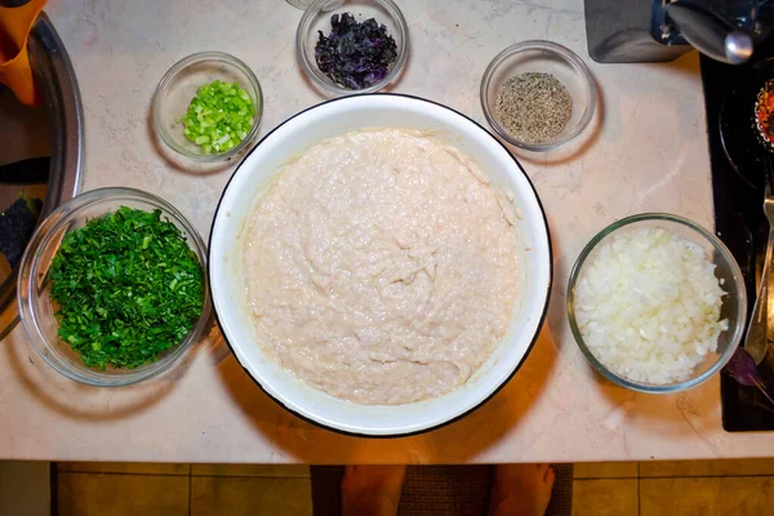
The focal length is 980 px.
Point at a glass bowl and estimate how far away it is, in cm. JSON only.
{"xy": [40, 284], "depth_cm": 90.9}
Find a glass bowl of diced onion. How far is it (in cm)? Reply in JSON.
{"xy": [657, 303], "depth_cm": 86.4}
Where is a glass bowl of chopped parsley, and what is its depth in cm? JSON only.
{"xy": [112, 287], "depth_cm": 87.7}
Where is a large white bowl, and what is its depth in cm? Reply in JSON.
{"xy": [294, 146], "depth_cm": 85.9}
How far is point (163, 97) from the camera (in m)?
0.947
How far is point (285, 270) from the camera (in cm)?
86.6
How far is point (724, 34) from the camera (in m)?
0.760
